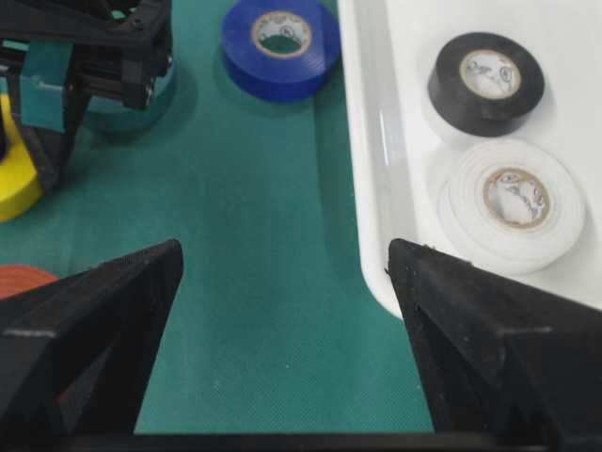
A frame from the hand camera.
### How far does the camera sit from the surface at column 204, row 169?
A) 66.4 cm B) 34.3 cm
B

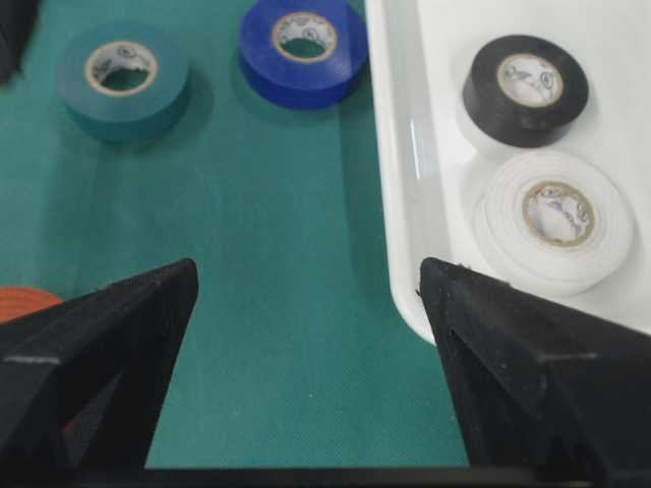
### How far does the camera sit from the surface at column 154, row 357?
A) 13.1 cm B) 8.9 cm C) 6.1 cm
A

